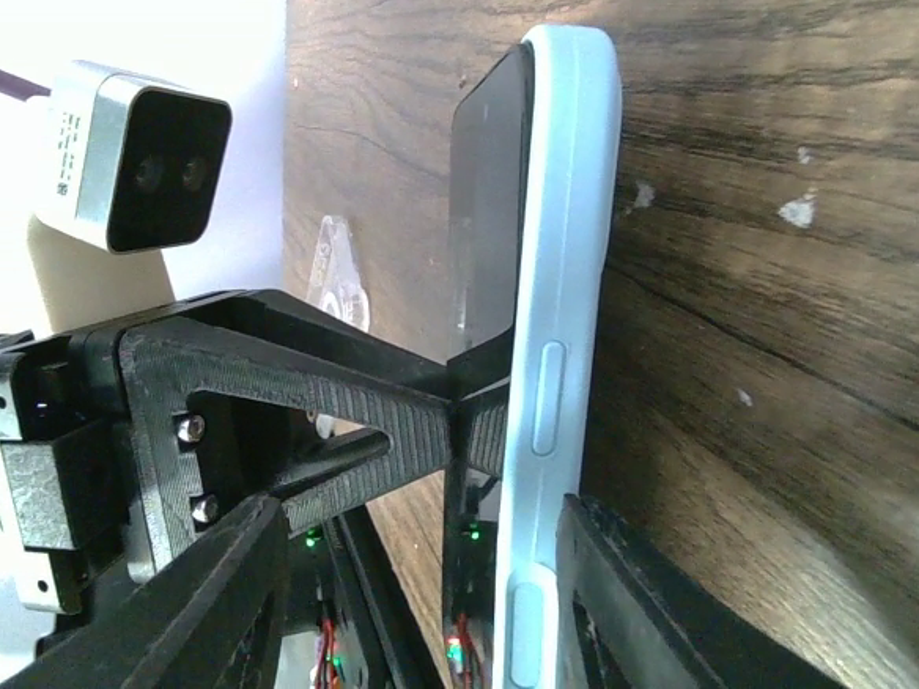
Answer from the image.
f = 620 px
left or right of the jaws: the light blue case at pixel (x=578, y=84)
right
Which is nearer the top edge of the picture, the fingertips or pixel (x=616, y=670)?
the fingertips
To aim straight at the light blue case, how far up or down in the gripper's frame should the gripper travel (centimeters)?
up: 6.4 cm
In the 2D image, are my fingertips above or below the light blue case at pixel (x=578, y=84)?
below
